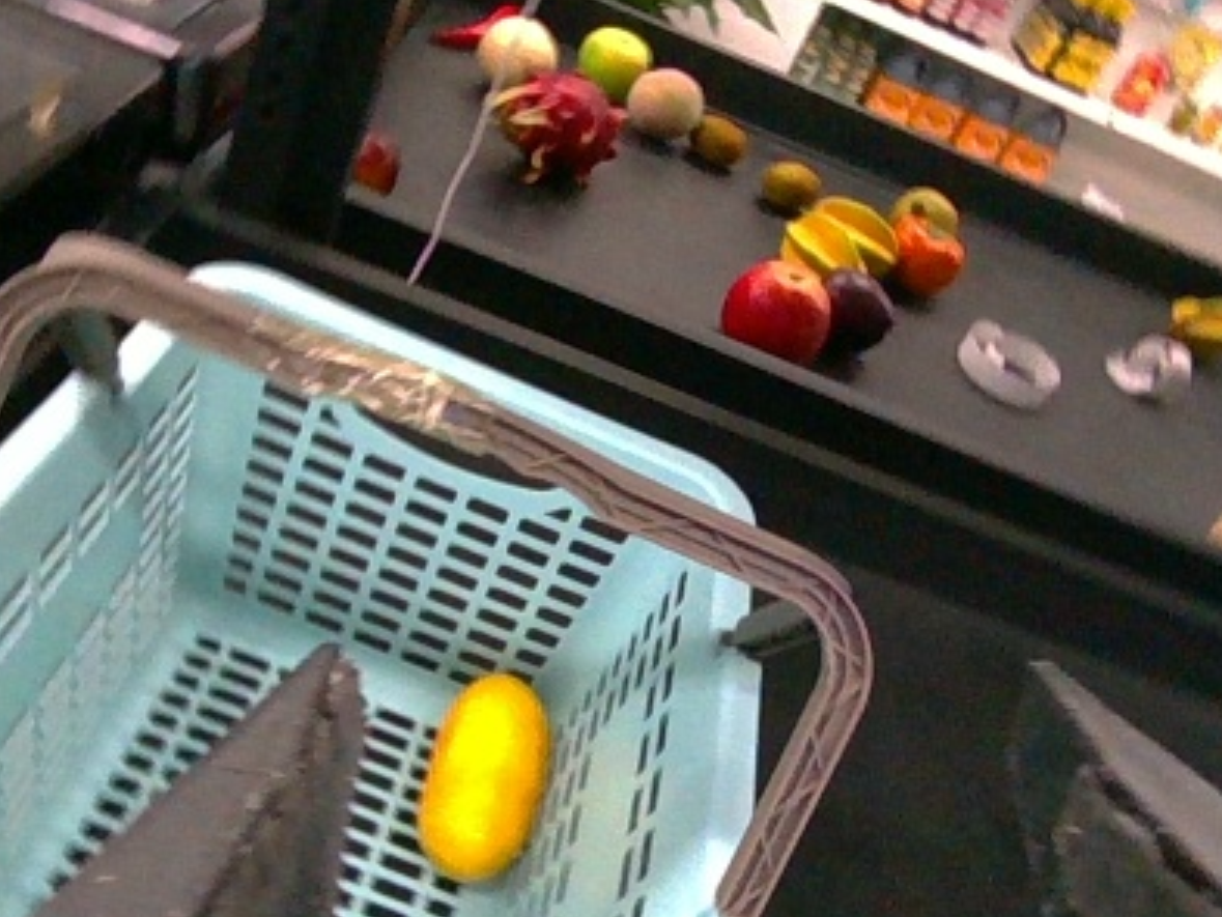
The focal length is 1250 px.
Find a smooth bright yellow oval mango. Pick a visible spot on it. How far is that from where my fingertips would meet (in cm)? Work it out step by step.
Where the fingertips would meet: pixel (681, 684), depth ≈ 10.2 cm
Smooth bright yellow oval mango: pixel (483, 772), depth ≈ 59.4 cm
Forward = object depth - fingertip depth = 59.4 - 10.2 = 49.2 cm
Right of the fingertips ≈ -4.5 cm
Down from the fingertips ≈ 13.2 cm
Total distance = √(forward² + right² + down²) = √(49.2² + (-4.5)² + 13.2²) = 51.1 cm
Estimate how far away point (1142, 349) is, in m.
1.429
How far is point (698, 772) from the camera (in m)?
0.466
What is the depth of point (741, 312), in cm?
112.4
